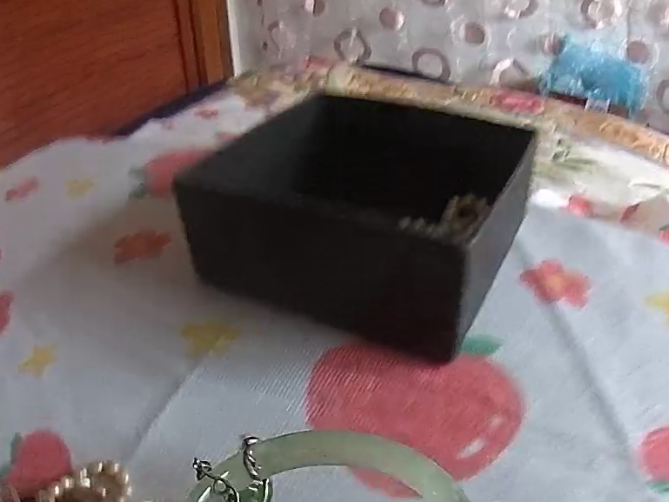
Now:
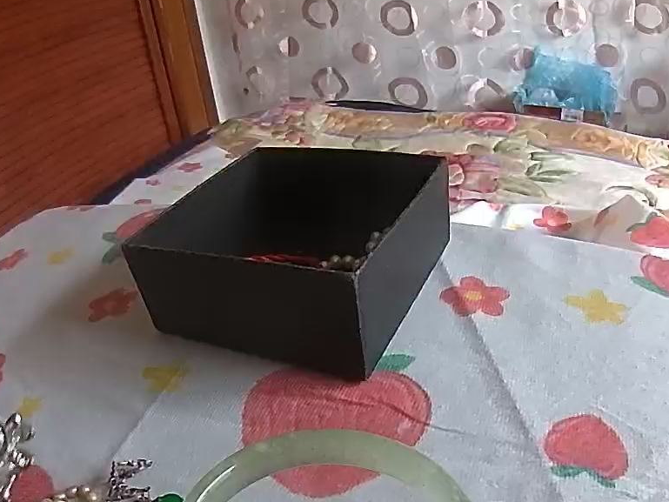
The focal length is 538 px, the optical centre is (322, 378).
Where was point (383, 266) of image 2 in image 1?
[489, 236]
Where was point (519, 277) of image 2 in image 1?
[600, 267]
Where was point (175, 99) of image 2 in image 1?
[196, 44]
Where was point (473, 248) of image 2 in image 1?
[549, 230]
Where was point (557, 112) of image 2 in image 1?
[582, 102]
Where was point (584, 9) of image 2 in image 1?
[620, 3]
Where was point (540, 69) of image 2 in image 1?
[569, 56]
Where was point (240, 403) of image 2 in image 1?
[305, 377]
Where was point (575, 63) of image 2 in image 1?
[605, 55]
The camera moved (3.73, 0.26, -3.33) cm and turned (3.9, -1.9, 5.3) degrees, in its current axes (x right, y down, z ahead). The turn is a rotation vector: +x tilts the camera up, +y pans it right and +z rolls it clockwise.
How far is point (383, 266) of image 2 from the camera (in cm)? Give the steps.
In image 1: (489, 236)
Lens distortion: too large to triangulate
Depth ≈ 21.9 cm
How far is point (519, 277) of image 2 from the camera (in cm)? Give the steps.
In image 1: (600, 267)
Lens distortion: too large to triangulate
Depth ≈ 27.7 cm
